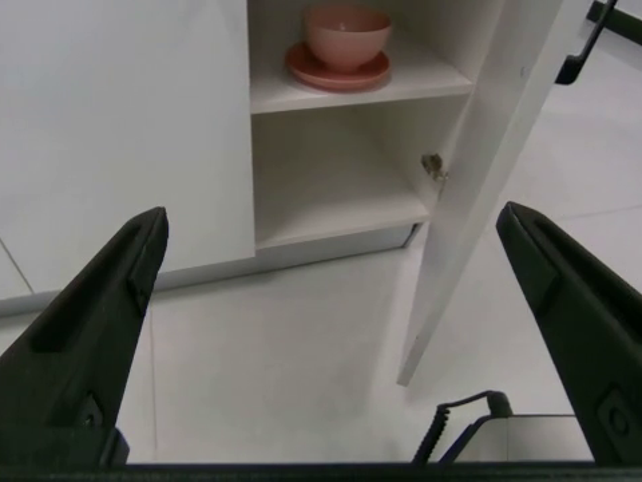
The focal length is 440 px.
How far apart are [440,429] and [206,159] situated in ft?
1.834

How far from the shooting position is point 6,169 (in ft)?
1.865

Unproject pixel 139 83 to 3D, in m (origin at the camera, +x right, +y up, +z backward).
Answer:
(-0.231, 0.200, -0.554)

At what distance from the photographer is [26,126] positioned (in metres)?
0.542

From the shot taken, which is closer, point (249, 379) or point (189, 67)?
point (189, 67)

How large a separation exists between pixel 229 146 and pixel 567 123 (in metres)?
1.352

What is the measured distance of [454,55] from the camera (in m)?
0.765

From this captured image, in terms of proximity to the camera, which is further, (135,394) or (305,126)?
(305,126)

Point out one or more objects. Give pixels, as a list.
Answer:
- pink bowl [348, 31]

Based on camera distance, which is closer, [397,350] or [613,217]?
[397,350]

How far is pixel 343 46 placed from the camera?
0.671 m

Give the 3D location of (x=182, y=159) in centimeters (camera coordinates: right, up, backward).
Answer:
(-20.4, 11.9, -64.4)

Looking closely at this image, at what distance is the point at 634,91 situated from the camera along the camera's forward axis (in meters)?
1.766

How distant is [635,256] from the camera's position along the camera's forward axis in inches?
43.70

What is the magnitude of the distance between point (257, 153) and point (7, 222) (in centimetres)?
52.4

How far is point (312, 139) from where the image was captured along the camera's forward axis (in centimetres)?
105.5

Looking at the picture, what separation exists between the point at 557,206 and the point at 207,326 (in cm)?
97.7

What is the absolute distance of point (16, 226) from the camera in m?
0.627
